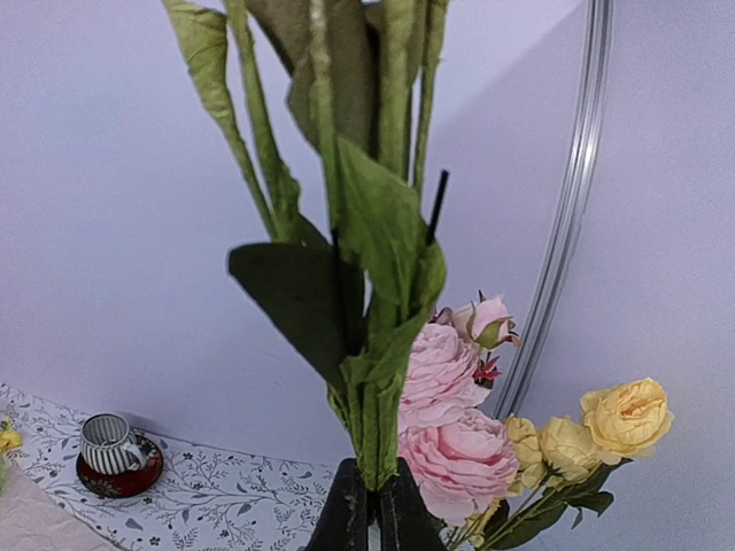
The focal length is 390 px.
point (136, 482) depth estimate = 49.3 cm.
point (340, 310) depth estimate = 7.8 cm.
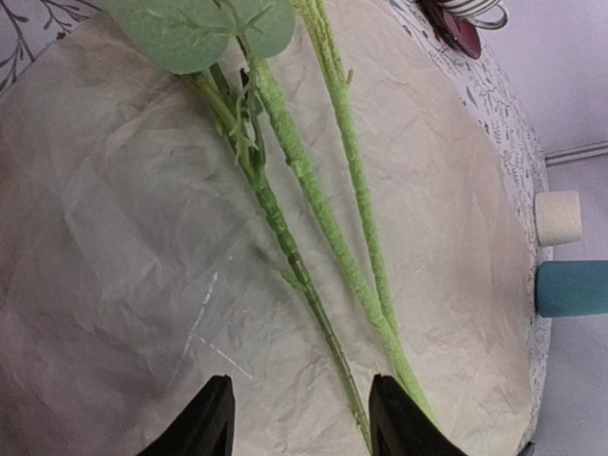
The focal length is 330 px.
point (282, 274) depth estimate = 12.1 cm.
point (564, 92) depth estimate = 48.6 cm.
